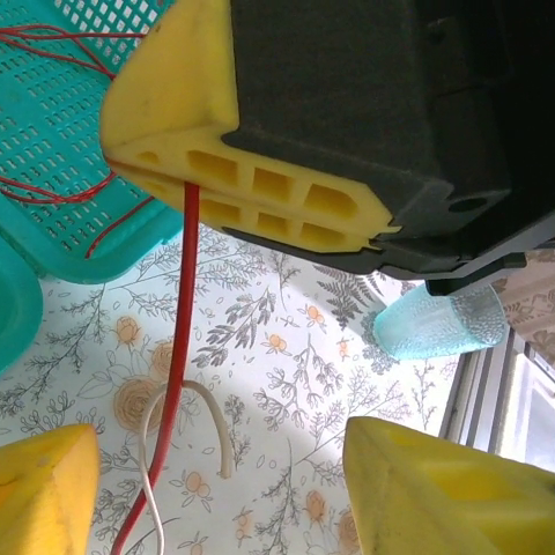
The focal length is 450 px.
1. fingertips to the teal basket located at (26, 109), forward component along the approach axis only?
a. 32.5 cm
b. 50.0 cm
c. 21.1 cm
a.
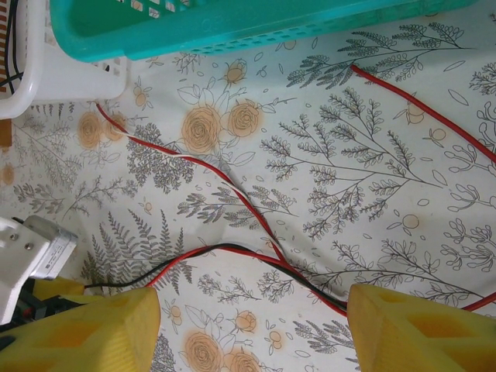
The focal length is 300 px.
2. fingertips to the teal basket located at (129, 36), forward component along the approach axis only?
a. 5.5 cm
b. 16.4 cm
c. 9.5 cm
c.
